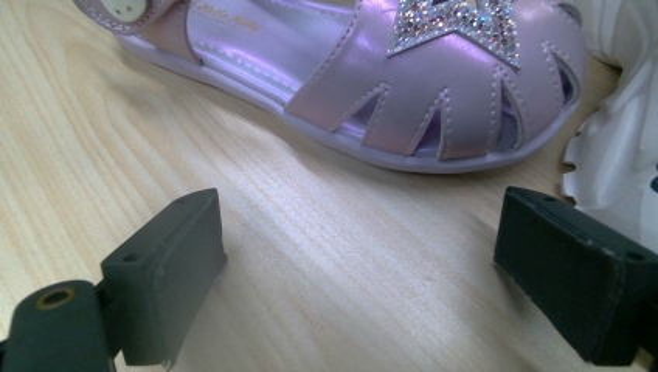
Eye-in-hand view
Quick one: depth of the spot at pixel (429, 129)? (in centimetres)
10.2 centimetres
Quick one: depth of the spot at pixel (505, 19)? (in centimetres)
8.8 centimetres
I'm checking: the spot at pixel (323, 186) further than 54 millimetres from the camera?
Yes
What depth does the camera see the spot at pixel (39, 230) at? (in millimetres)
108 millimetres
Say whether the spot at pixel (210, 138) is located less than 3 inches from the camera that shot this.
No
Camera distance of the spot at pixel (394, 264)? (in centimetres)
10.0 centimetres
